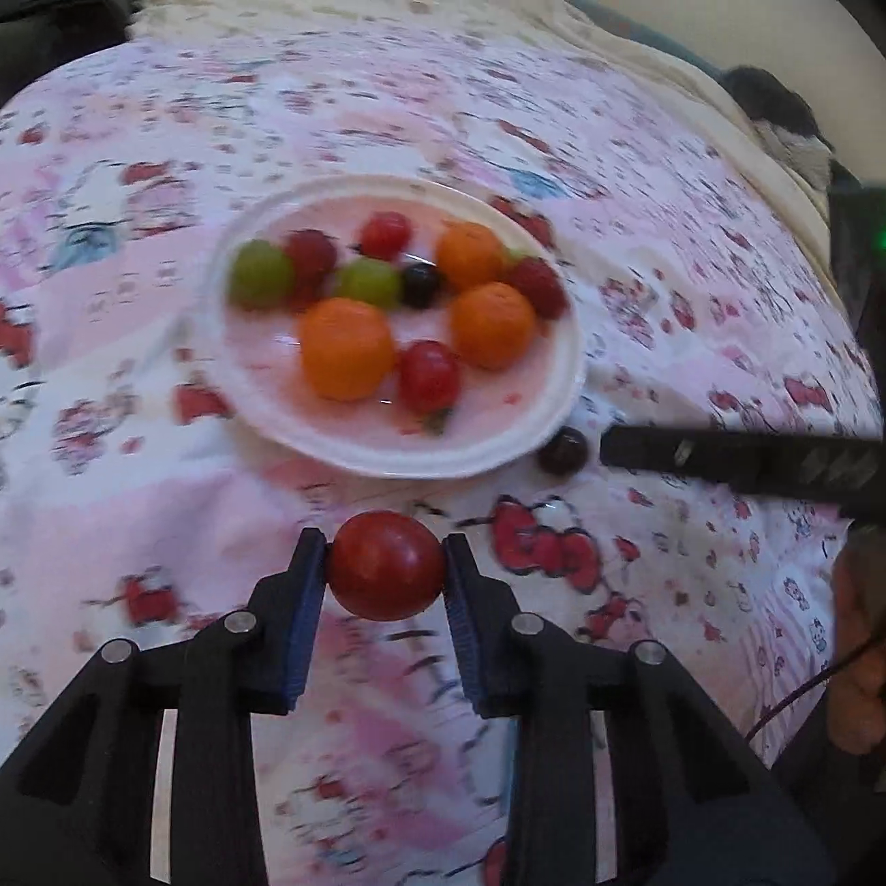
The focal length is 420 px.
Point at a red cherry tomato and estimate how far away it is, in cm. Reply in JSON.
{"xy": [384, 564], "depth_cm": 10.3}
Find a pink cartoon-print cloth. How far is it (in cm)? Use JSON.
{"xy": [108, 478], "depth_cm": 14.0}
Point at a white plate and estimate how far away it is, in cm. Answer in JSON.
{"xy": [563, 403], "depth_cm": 17.7}
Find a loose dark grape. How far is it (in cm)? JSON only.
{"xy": [563, 450], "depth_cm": 18.0}
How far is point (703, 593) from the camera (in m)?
0.15
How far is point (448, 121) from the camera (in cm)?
30.2
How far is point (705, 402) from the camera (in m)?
0.20
